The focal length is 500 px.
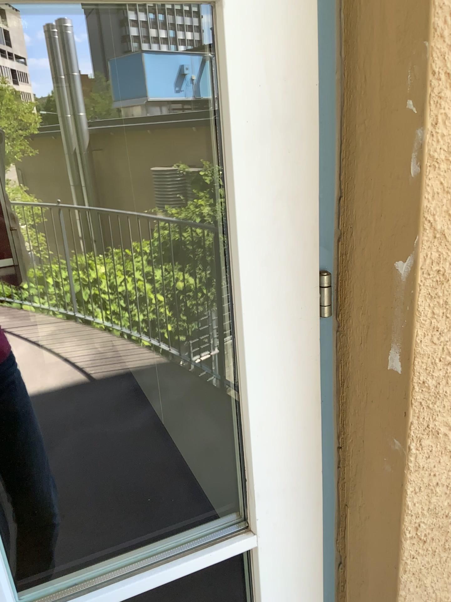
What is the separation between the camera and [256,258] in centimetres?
67

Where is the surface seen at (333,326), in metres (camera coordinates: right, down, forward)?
(0.17, 0.05, 0.78)

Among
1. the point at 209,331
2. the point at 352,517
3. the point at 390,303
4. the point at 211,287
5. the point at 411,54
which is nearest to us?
the point at 411,54

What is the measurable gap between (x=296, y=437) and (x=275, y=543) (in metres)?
0.19

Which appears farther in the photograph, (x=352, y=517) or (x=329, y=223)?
(x=352, y=517)

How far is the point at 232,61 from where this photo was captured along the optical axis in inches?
23.1

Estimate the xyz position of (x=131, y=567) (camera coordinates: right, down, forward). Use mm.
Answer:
(-143, 418, 772)

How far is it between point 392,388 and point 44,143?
299 centimetres

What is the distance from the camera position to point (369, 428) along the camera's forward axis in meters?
0.75

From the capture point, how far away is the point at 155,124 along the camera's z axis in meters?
1.80

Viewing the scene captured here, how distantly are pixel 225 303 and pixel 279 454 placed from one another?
256 mm

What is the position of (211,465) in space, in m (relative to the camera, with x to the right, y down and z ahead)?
(-0.05, 0.71, 2.09)

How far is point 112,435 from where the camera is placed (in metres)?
2.70

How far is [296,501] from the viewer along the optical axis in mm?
830

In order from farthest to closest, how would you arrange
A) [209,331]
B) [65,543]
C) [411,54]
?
[65,543]
[209,331]
[411,54]

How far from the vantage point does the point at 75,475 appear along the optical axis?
243 centimetres

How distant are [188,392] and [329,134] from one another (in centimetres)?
157

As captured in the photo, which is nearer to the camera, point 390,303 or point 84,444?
point 390,303

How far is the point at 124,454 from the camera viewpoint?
2535mm

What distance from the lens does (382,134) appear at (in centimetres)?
61

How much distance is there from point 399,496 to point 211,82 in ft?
2.05

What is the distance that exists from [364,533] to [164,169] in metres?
1.40
